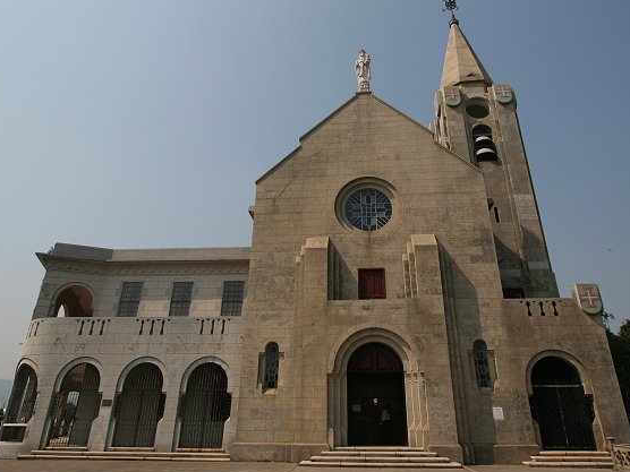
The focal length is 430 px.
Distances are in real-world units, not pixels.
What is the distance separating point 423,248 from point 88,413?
1848 cm

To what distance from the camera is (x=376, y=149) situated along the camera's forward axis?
21.0m

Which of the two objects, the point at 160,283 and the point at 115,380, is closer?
the point at 115,380

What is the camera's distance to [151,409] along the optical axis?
2128 centimetres

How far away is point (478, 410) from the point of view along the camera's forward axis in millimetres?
16558

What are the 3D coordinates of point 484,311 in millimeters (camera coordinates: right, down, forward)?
(6992, 3087, 17707)

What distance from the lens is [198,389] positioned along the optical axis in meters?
19.8

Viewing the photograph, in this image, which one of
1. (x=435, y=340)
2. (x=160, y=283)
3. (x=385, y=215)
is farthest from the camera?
(x=160, y=283)

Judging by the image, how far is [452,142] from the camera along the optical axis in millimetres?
24099

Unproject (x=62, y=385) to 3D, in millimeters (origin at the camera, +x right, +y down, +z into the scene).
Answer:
(-11413, 6734, 20475)

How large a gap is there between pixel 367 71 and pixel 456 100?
604cm

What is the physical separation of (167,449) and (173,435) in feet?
1.81

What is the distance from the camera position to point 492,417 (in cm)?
1644

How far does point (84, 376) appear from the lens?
77.4 feet

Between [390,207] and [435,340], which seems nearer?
[435,340]

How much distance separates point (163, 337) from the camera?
64.0 ft

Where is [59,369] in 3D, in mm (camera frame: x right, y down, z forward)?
(-11107, 5774, 19620)

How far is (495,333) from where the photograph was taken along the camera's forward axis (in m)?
17.4

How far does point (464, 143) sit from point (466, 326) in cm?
1140

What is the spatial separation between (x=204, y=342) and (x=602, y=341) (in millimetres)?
16271

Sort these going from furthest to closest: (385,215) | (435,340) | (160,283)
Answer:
(160,283), (385,215), (435,340)

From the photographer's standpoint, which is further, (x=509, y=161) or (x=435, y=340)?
(x=509, y=161)

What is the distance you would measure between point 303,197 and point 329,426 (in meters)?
9.81
